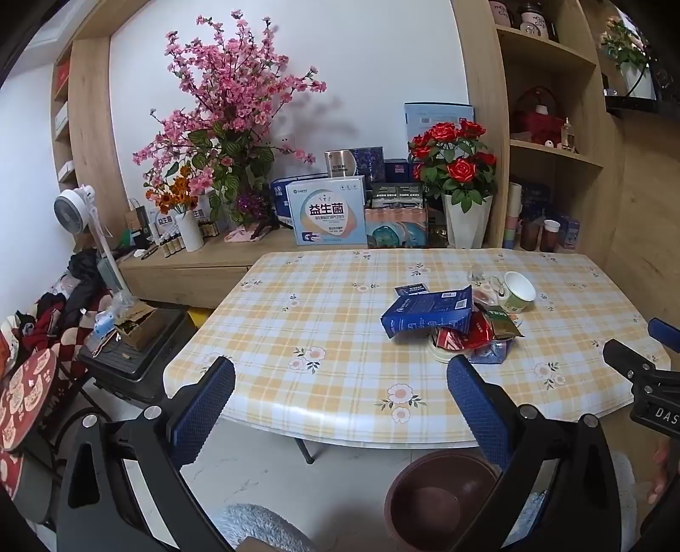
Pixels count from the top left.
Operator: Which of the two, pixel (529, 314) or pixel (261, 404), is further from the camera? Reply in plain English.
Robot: It's pixel (529, 314).
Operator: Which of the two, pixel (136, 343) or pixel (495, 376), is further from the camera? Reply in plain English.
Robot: It's pixel (136, 343).
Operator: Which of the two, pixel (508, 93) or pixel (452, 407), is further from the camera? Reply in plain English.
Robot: It's pixel (508, 93).
